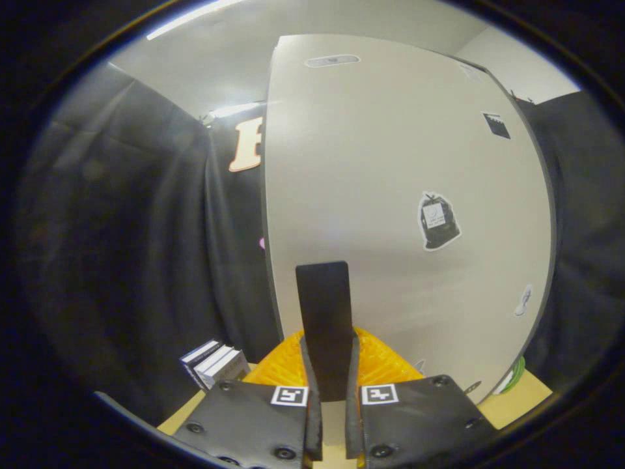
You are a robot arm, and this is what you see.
Input: Which lies at the greater depth: the shoe cabinet door located at (400, 195) or the spot at (233, 169)?
Output: the spot at (233, 169)
Input: Which is at less depth: the spot at (202, 181) or the spot at (473, 139)?
Output: the spot at (473, 139)
Input: At what distance from the camera does the spot at (441, 144) appear?
Output: about 16.2 cm
Input: Depth to the spot at (358, 124), please.
Output: about 16.5 cm
Input: Let me know the depth of the spot at (377, 258).
Output: about 16.4 cm
Input: What distance is the spot at (377, 151) from the camera at?
Output: about 16.5 cm
Input: dist the spot at (441, 144) to the shoe cabinet door located at (400, 195)?
Output: about 8.0 cm
